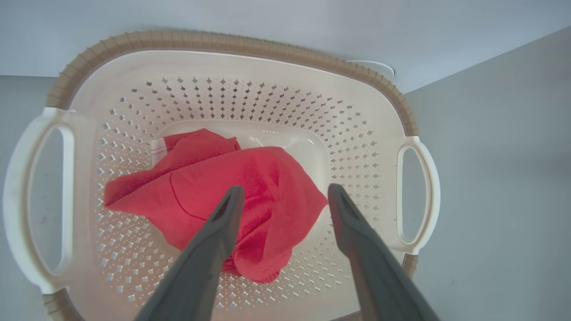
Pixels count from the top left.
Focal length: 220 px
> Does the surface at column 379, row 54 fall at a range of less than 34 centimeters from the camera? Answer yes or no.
Yes.
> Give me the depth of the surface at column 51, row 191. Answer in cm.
18.2 centimeters.
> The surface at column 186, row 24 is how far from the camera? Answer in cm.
16.4 centimeters.
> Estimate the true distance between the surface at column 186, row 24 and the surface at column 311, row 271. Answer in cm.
25.7 centimeters.
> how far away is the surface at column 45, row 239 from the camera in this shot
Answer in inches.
6.7 inches.
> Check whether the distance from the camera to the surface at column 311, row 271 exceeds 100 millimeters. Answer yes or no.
Yes.
